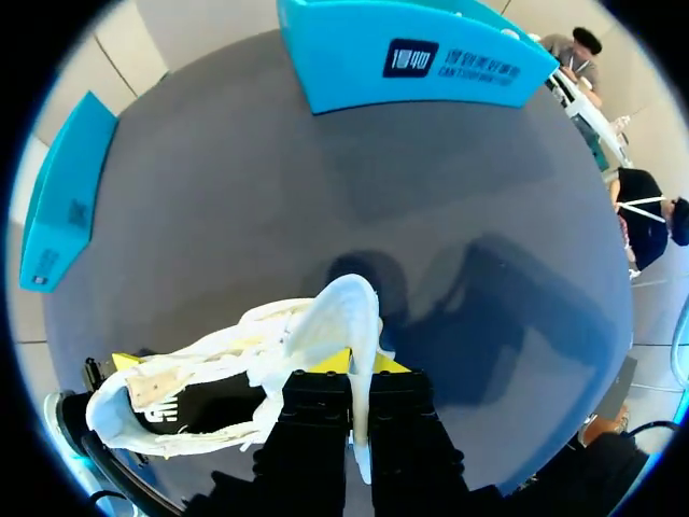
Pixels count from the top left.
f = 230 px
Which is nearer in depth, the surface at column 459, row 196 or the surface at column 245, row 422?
the surface at column 245, row 422
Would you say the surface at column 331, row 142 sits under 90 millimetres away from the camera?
no
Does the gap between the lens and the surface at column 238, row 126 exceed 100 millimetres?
yes
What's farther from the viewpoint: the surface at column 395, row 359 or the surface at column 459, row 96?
the surface at column 459, row 96
